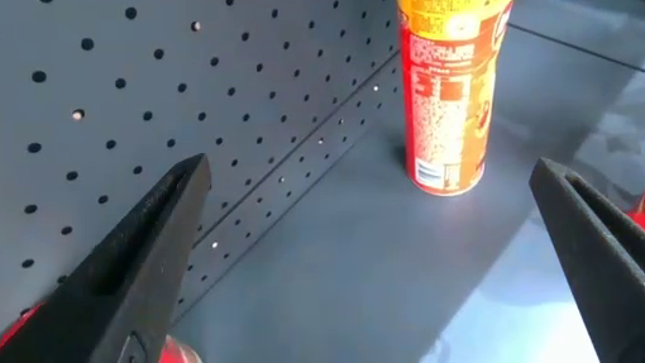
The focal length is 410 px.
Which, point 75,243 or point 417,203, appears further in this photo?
point 417,203

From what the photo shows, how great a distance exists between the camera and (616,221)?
96 millimetres

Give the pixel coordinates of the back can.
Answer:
(452, 75)

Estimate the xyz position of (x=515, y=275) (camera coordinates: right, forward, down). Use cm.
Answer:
(13.9, 29.0, 6.7)

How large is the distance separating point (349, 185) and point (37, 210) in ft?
0.719

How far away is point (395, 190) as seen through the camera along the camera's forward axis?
0.341m

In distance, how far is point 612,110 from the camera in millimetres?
348

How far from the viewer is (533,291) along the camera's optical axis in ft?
0.929

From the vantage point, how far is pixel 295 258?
314 millimetres

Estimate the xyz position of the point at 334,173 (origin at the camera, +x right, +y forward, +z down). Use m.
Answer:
(0.011, 0.354, -0.007)

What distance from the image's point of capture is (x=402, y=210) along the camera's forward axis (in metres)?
0.329

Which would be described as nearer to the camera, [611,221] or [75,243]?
[611,221]

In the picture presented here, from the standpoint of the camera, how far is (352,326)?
0.280 m

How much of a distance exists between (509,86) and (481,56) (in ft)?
0.557

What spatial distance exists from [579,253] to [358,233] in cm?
22.4

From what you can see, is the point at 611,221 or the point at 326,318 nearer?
the point at 611,221

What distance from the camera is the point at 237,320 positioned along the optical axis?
0.298m

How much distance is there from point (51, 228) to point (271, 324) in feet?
0.502
